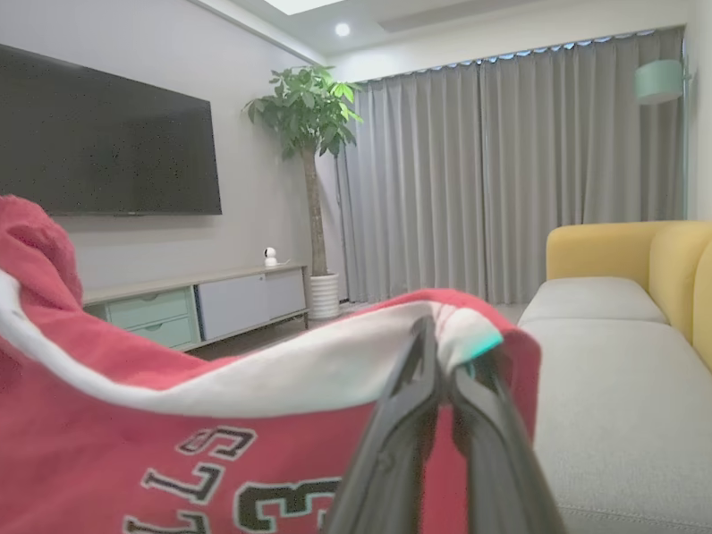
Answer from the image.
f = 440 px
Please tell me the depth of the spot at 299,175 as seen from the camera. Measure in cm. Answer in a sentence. The spot at 299,175 appears at a camera distance of 390.9 cm.
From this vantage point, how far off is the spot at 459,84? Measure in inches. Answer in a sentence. The camera sees the spot at 459,84 at a depth of 147.7 in.
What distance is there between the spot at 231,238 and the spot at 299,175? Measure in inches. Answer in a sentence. The 3D distance between the spot at 231,238 and the spot at 299,175 comes to 36.9 in.
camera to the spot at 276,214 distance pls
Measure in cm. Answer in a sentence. Along the camera's viewing axis, the spot at 276,214 is 365.9 cm out.
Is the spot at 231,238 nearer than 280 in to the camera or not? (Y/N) Y
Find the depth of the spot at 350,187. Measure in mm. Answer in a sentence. In camera coordinates, the spot at 350,187 has a depth of 4350 mm.
